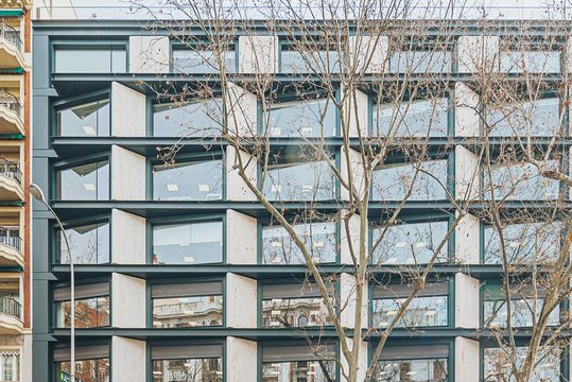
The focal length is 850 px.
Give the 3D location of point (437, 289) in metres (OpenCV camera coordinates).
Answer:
(6.37, 4.12, 35.20)

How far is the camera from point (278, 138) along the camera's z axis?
1408 inches

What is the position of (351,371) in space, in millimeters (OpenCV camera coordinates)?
(2031, 5586, 25853)

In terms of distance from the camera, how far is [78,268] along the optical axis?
116 ft

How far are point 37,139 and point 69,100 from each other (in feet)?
7.40

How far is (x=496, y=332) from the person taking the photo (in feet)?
101

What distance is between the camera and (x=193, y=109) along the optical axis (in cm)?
3633

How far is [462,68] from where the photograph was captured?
117ft

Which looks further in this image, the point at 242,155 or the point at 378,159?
the point at 242,155

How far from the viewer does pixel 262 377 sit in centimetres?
3493

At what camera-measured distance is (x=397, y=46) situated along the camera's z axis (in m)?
24.0

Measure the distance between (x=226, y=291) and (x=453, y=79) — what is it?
41.8ft

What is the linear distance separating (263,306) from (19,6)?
16329mm

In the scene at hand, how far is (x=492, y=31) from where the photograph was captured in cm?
3165

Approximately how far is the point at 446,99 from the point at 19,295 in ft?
65.0

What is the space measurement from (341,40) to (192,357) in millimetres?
15528

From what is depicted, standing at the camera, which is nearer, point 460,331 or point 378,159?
point 378,159

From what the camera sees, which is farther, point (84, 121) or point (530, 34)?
point (84, 121)

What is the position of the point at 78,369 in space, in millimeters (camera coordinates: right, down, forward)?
(-8630, 7425, 35104)

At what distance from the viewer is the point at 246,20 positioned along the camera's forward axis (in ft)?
104

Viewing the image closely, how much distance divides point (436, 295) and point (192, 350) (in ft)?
34.3
